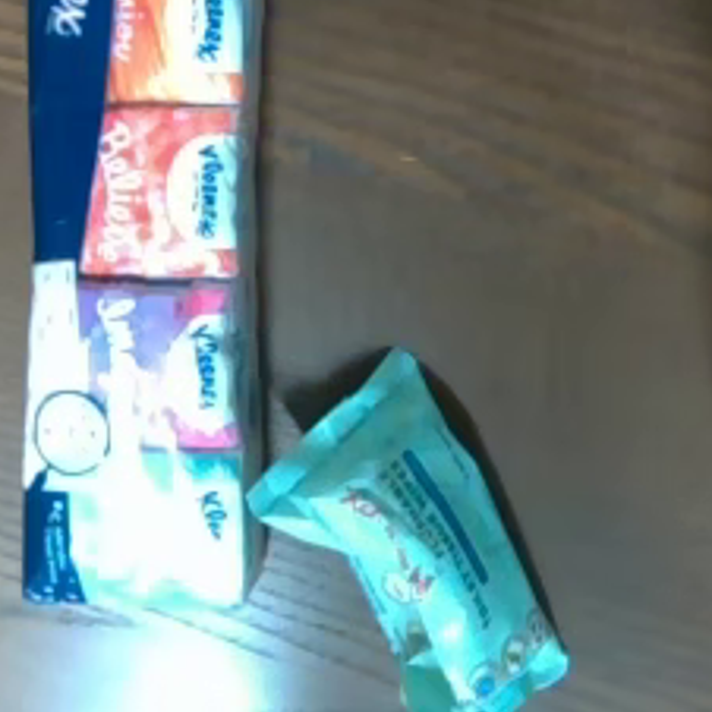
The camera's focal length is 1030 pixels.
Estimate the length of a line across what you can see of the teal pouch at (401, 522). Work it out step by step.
Real span ≈ 12.1 cm
Edge pixels: (322, 421), (533, 692)
Apparent span = √((533 - 322)² + (692 - 421)²) = 343 px
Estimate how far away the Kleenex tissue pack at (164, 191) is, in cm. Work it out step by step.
Real span ≈ 7.0 cm
Edge pixels: (31, 191), (249, 192)
Apparent span = √((249 - 31)² + (192 - 191)²) = 218 px
Distance from the camera = focal length × real span / apparent span = 1030 × 7.0 / 218 = 33.1 cm
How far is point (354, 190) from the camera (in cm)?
38.1
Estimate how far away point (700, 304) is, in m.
0.372
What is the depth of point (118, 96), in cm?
33.0
